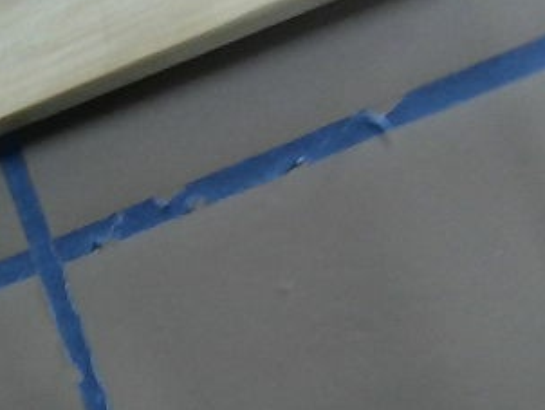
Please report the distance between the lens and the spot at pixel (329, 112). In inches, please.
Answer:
11.3 inches
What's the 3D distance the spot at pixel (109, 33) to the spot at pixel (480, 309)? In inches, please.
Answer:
6.1 inches
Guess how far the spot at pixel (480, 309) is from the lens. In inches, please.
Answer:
10.9 inches
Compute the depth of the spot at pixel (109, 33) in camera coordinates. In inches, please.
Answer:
11.2 inches
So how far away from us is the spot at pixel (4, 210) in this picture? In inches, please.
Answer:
12.1 inches
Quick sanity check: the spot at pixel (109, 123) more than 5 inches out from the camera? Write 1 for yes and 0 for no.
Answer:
1
